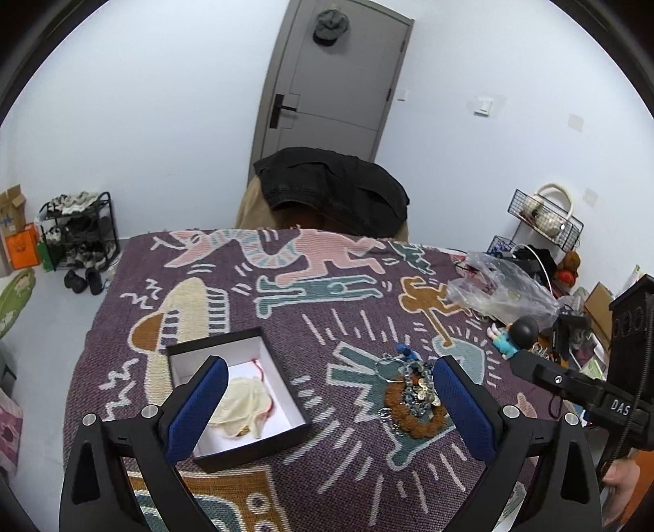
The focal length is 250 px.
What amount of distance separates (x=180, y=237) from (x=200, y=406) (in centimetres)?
43.0

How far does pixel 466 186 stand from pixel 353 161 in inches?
24.89

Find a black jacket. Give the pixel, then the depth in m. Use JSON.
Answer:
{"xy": [333, 188], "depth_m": 0.691}

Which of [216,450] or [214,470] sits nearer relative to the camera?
[214,470]

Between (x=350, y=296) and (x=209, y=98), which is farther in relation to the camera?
(x=209, y=98)

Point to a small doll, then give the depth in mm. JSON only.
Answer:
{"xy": [512, 334], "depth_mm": 358}

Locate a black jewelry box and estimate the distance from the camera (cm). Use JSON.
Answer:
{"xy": [289, 437], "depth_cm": 17.9}

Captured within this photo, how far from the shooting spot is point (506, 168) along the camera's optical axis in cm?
77.4

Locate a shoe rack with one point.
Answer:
[77, 233]

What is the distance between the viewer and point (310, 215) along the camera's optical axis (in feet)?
2.278

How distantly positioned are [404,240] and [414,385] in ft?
1.863

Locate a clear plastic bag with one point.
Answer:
[498, 293]

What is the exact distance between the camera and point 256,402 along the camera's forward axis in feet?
0.721

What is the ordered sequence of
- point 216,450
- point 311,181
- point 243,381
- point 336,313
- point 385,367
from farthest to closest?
point 311,181 → point 336,313 → point 385,367 → point 243,381 → point 216,450

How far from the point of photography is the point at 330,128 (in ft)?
4.783

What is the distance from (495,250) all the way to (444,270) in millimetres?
352

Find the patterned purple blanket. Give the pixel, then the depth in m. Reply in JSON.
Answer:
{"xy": [327, 319], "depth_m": 0.367}

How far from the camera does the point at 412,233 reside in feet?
4.580

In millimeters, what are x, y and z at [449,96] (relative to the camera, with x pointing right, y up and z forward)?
(649, 1013, 956)

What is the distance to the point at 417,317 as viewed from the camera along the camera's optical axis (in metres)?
0.417

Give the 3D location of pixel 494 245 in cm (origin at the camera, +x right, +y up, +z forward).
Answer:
(58.9, 14.0, 75.0)

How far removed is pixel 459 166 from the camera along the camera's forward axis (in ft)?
3.342

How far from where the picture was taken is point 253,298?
365 mm
